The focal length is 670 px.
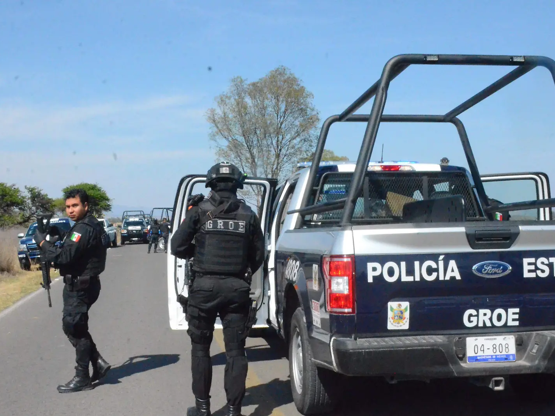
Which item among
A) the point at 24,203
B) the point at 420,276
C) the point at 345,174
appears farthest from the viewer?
the point at 24,203

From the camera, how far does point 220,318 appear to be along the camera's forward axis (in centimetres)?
508

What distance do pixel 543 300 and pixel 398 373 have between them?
108 centimetres

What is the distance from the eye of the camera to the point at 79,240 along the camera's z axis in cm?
613

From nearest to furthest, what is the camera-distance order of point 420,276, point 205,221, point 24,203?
point 420,276 < point 205,221 < point 24,203

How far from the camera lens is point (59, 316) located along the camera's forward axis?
11.1 meters

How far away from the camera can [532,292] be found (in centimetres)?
436

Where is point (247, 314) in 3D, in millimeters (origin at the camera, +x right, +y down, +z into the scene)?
(-232, 815, 5151)

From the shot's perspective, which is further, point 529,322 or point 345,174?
point 345,174

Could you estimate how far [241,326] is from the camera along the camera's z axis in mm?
5092

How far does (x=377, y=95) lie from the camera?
461 cm

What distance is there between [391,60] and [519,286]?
1738mm

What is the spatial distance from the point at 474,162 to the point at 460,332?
133 inches

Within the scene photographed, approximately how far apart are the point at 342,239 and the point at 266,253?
2.28 m

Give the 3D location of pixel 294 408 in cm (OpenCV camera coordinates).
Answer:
(13, 163, 546)

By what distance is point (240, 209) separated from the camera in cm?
522

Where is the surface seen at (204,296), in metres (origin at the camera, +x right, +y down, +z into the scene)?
(-0.55, 0.66, 5.00)

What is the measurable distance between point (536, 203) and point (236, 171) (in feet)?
8.68

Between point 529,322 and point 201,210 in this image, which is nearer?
point 529,322

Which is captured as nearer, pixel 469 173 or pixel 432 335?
pixel 432 335

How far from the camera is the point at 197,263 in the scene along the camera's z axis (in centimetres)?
511

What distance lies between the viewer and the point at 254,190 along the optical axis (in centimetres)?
1747

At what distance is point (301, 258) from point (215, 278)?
661mm
